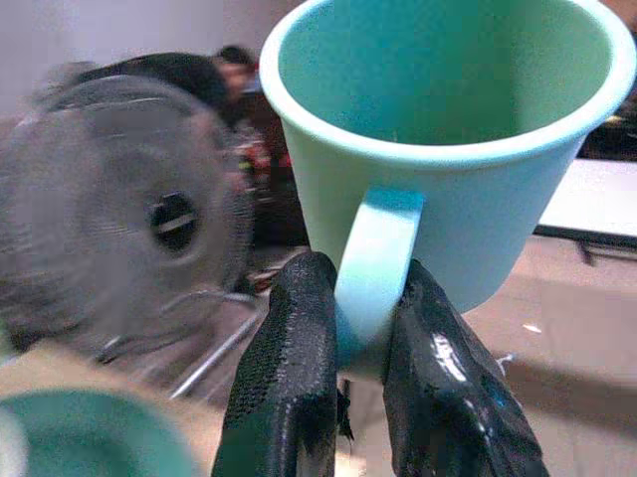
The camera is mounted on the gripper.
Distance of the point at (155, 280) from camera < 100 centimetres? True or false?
True.
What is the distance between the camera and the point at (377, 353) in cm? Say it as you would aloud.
Seven centimetres.
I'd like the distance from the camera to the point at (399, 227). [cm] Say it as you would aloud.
Eight centimetres.
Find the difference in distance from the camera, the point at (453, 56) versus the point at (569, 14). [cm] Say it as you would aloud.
Three centimetres.
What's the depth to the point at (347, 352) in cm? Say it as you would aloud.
Eight centimetres.
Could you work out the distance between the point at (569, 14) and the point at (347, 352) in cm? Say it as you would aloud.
Nine centimetres.
